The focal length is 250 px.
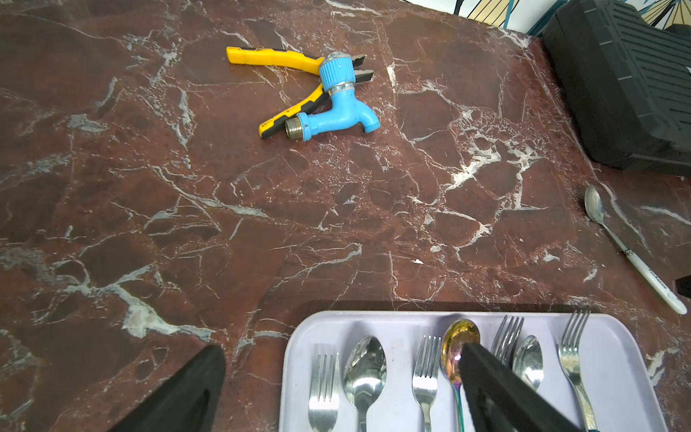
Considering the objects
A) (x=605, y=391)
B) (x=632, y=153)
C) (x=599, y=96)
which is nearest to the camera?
(x=605, y=391)

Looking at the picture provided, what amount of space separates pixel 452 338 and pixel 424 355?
0.030 metres

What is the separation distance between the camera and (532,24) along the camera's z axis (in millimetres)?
492

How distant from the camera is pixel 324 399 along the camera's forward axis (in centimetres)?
20.1

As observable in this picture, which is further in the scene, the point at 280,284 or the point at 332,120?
the point at 332,120

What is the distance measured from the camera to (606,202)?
14.53 inches

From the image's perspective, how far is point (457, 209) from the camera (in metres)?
0.300

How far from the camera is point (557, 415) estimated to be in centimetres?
6.3

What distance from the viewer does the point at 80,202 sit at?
8.21 inches

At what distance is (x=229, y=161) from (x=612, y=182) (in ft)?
1.796

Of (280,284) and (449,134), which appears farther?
(449,134)

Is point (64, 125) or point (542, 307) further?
point (542, 307)

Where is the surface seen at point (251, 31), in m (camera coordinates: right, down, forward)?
(-0.121, -0.222, 0.314)

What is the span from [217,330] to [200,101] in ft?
0.721

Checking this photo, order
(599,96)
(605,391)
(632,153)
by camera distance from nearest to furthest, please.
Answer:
(605,391)
(632,153)
(599,96)

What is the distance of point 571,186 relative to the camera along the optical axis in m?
0.362

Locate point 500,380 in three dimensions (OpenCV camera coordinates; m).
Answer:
(0.046, 0.045, 0.075)

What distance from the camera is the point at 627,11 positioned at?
1.363 feet

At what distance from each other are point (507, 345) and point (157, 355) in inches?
12.12

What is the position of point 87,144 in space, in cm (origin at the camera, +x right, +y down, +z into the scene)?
(-23.8, -6.2, 22.4)

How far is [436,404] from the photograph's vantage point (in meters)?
0.222

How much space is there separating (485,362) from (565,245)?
0.338 m

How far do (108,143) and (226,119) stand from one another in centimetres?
10.6
